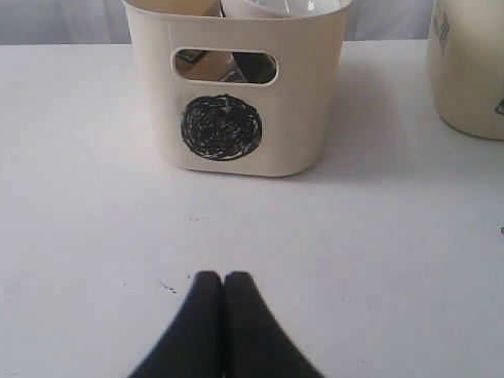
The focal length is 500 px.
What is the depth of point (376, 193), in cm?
41.9
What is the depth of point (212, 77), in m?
0.402
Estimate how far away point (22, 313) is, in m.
0.321
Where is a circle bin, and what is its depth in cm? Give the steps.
Position in the image: (219, 126)
Edge pixels: (137, 63), (338, 63)
Size in pixels = 338 - 137 = 201 px
Real size ~ 15.6 cm
Depth = focal length * real size / size in pixels = 500 * 15.6 / 201 = 38.8 cm
